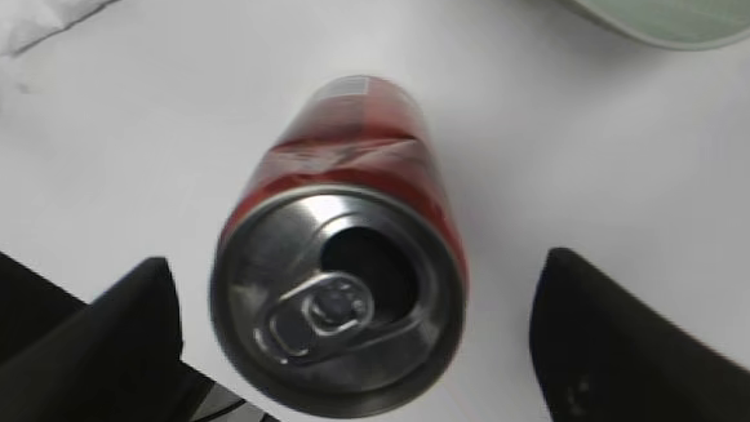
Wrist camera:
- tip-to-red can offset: 0.1 inches to the left, 0.1 inches up, 0.2 inches forward
